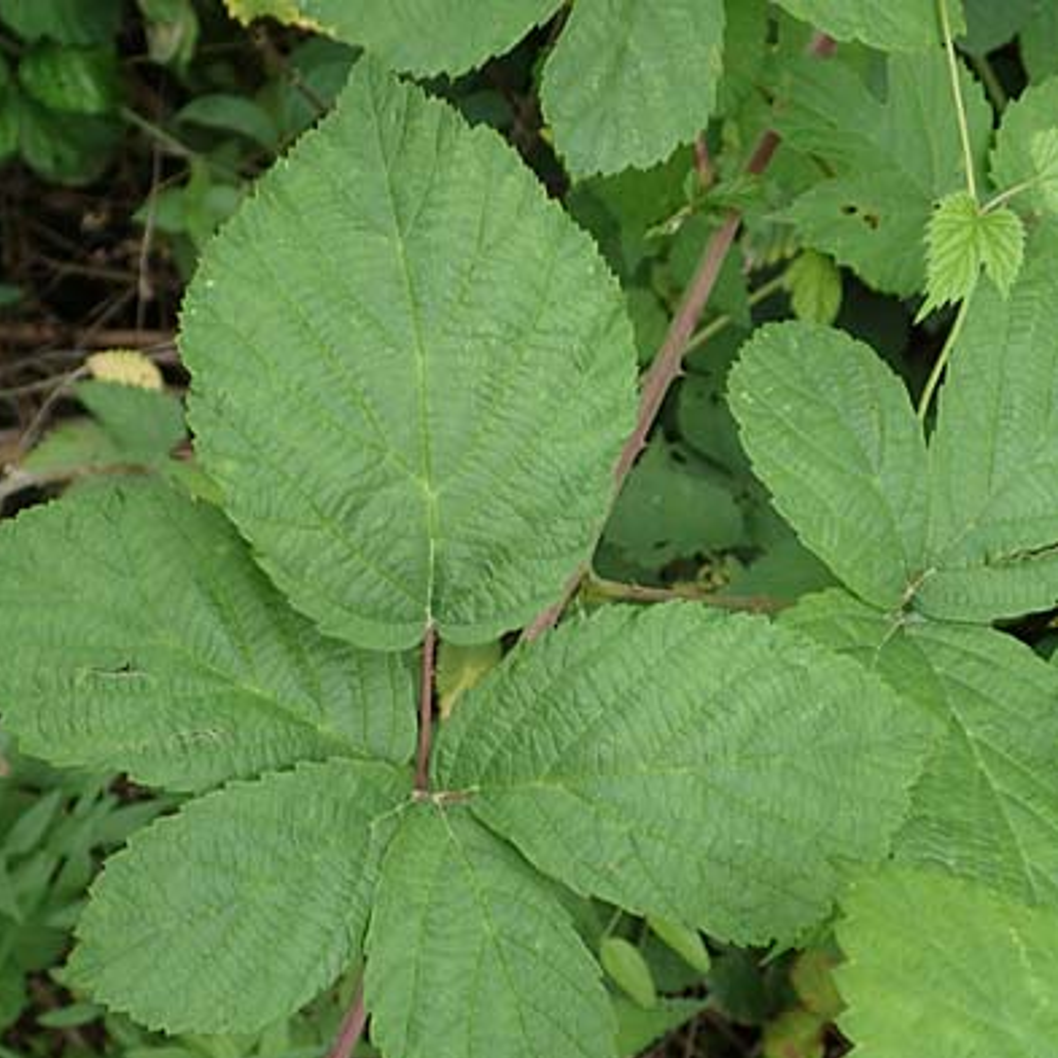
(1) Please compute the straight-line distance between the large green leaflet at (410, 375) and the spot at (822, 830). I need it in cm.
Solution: About 9.8 cm, straight-line.
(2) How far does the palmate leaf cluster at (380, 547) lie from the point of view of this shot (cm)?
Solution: I'd say 41.2 cm.
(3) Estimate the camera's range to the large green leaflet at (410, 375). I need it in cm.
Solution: Roughly 40.6 cm.
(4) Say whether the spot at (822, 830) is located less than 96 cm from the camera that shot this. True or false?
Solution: true
